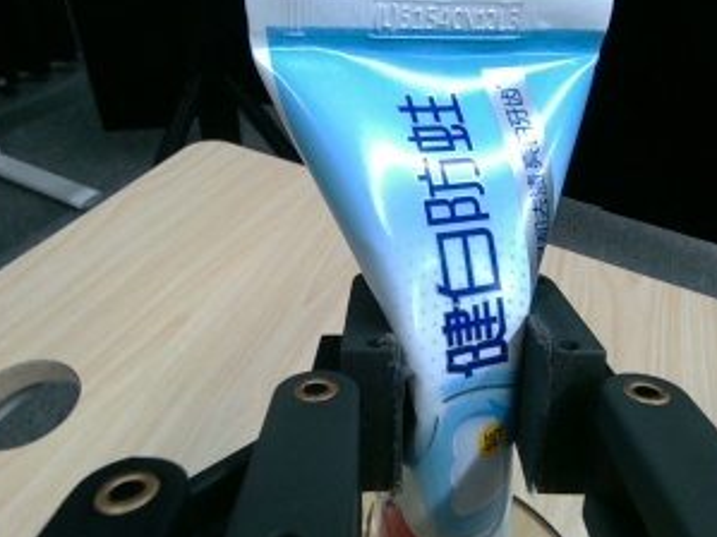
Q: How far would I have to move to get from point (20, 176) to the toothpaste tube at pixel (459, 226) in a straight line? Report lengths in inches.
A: 64.2 inches.
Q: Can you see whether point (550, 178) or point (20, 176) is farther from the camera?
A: Point (20, 176).
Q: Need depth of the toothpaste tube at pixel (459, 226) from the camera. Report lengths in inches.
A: 3.3 inches.
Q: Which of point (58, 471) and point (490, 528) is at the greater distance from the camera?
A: Point (58, 471).
